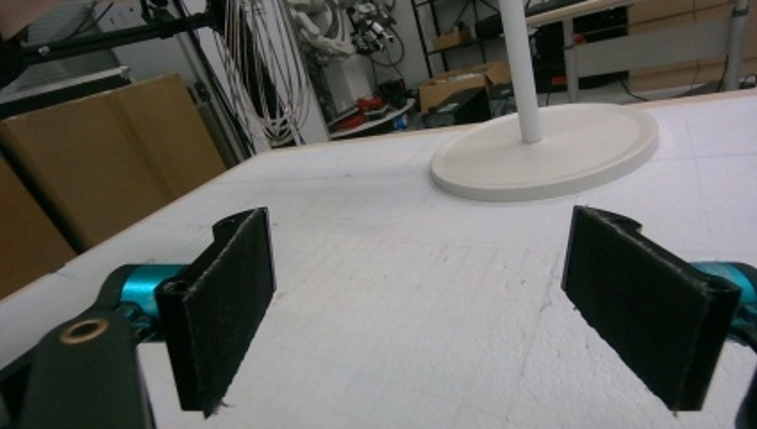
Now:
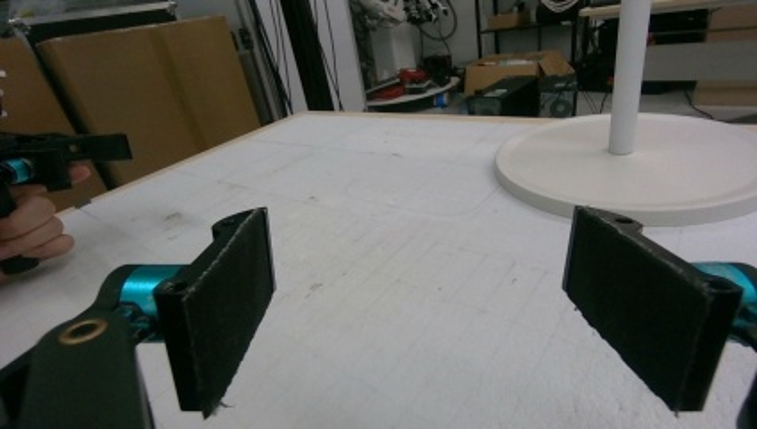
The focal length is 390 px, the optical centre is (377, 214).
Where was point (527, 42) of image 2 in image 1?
[472, 56]
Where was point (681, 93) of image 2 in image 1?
[618, 84]
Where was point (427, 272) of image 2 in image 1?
[375, 266]
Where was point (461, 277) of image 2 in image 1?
[403, 265]
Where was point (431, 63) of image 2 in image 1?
[385, 89]
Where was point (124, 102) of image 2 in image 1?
[87, 169]
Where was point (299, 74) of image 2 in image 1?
[257, 117]
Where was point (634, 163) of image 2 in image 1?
[542, 148]
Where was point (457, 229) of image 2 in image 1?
[400, 227]
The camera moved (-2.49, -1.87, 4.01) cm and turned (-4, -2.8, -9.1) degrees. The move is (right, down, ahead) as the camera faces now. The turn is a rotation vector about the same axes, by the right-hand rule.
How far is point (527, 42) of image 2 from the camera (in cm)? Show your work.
Match in image 1: (472, 56)
Lens distortion: small
Corrected for the turn = (472, 56) rotated by (4, 2.8, 9.1) degrees = (523, 40)
Parallax in x = 523 − 527 = -4 px, too small to triangulate
Estimated depth ≈ 319.3 cm
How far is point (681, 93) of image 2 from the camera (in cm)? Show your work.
Match in image 1: (618, 84)
Lens distortion: small
Corrected for the turn = (618, 84) rotated by (4, 2.8, 9.1) degrees = (672, 92)
Parallax in x = 672 − 681 = -9 px, too small to triangulate
Estimated depth ≈ 231.1 cm
